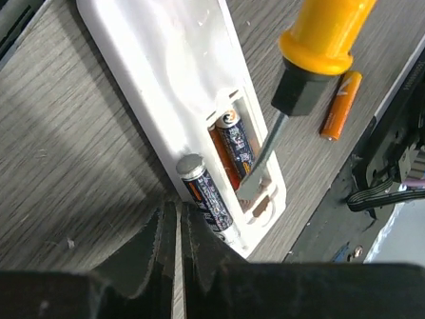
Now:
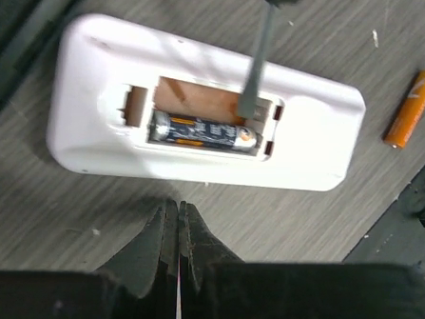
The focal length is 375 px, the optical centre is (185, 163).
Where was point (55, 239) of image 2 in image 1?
[27, 256]
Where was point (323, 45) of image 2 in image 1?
[274, 45]
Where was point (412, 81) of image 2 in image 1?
[339, 80]
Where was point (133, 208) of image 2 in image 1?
[108, 213]
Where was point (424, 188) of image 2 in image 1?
[349, 176]
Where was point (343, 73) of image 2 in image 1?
hidden
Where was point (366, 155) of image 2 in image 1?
[307, 148]
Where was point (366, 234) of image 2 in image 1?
[308, 222]
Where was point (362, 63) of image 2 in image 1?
hidden
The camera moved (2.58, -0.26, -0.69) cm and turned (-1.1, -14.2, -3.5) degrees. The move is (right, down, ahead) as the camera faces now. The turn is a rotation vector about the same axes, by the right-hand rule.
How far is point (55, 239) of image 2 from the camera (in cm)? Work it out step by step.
Same point in image 1: (27, 256)
Lens distortion: small
Corrected for the turn = (27, 256) rotated by (1.1, 14.2, 3.5) degrees = (124, 236)
Disparity in x = 124 - 55 = 69 px
Pixels from centre = 124 - 185 = -61 px
Depth = (focal length * move right - pixels from centre * move ahead) / disparity = (375 * 2.58 - (-61) * (-0.69)) / 69 = (967.5 - 42.09) / 69 = 925.41 / 69 = 13.4 cm
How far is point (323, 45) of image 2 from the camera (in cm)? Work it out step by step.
Same point in image 1: (274, 45)
Lens distortion: small
Corrected for the turn = (274, 45) rotated by (1.1, 14.2, 3.5) degrees = (390, 34)
Disparity in x = 390 - 323 = 67 px
Pixels from centre = 390 - 185 = 205 px
Depth = (focal length * move right - pixels from centre * move ahead) / disparity = (375 * 2.58 - 205 * (-0.69)) / 67 = (967.5 - (-141.45)) / 67 = 1108.95 / 67 = 16.6 cm
